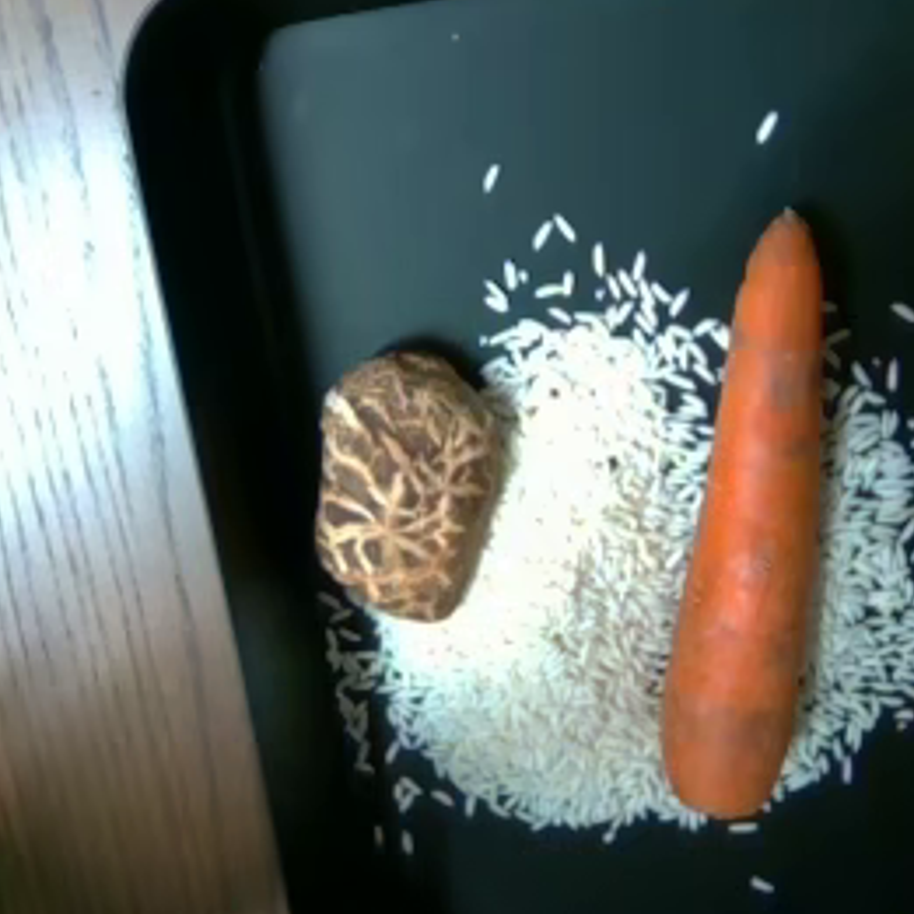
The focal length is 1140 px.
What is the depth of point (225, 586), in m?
0.255
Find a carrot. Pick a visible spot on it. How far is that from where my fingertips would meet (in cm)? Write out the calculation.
Where the fingertips would meet: pixel (396, 770), depth: about 9.5 cm
Carrot: pixel (744, 607), depth: about 24.8 cm
Forward = object depth - fingertip depth = 24.8 - 9.5 = 15.3 cm
Right of the fingertips: about 7.4 cm
Down from the fingertips: about 1.9 cm
Straight-line distance = sqrt(forward^2 + right^2 + down^2) = sqrt(15.3^2 + 7.4^2 + 1.9^2) = 17.1 cm
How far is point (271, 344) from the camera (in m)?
0.274
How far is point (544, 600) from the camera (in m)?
0.275
